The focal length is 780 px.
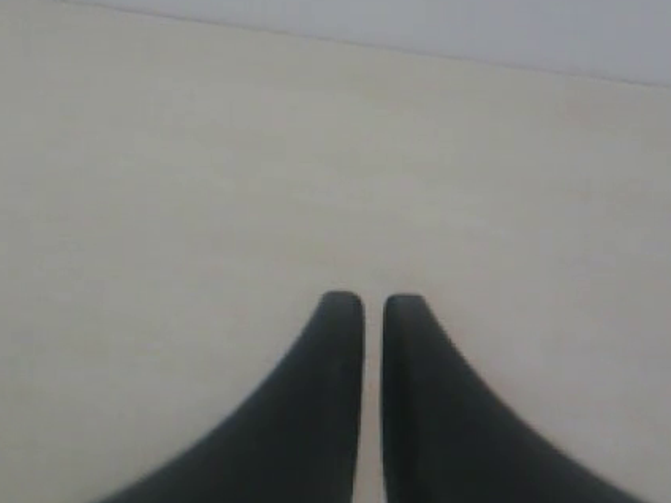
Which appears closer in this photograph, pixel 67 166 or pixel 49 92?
pixel 67 166

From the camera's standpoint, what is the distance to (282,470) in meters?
0.070

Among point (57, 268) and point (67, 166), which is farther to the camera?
point (67, 166)

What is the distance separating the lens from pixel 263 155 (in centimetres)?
52.1

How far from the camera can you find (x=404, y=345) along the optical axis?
99 millimetres

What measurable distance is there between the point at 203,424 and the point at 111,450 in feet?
0.121

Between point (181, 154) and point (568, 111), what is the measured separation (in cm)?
30.0

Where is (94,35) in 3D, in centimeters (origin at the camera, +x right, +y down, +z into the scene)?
(-20.2, -18.2, 65.6)

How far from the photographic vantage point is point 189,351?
37.9 cm

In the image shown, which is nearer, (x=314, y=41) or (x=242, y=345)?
(x=242, y=345)

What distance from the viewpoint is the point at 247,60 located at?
0.637 m

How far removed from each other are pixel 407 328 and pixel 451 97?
0.526 metres

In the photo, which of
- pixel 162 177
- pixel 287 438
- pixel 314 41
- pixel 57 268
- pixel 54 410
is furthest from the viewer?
pixel 314 41

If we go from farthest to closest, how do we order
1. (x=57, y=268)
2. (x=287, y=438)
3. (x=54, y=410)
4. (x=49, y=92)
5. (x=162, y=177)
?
(x=49, y=92), (x=162, y=177), (x=57, y=268), (x=54, y=410), (x=287, y=438)

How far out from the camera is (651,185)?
20.34 inches

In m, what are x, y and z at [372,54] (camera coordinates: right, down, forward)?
(0.032, -0.171, 0.661)

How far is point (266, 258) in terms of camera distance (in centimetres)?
43.6

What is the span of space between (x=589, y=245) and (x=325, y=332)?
0.389 meters

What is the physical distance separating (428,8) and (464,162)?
178mm

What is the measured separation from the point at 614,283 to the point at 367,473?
0.186 m

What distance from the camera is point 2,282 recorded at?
1.350 feet

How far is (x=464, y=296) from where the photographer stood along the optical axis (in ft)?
1.371

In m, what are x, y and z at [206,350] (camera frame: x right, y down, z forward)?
(-0.060, 0.046, 0.380)
